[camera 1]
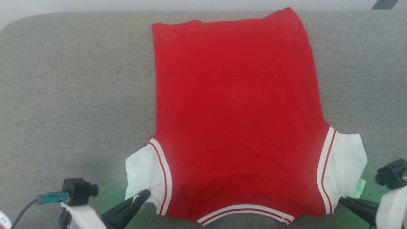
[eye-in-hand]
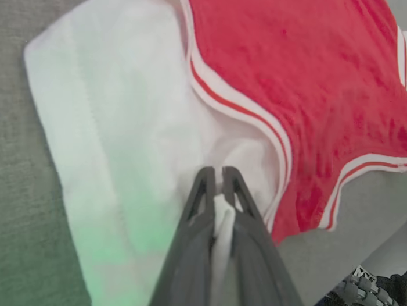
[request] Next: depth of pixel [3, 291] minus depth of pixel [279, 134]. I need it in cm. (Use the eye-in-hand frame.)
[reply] -6.2
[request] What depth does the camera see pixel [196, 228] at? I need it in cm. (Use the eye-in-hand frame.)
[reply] 7.6
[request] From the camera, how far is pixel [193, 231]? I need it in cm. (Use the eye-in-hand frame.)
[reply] 7.5
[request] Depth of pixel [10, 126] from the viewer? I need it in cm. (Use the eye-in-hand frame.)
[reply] 10.7
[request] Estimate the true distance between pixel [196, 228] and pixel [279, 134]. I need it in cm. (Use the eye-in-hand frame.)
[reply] 10.2
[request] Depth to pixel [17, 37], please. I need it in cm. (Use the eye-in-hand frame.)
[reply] 11.1
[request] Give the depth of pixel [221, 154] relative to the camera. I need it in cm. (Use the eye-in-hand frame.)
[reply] 14.2
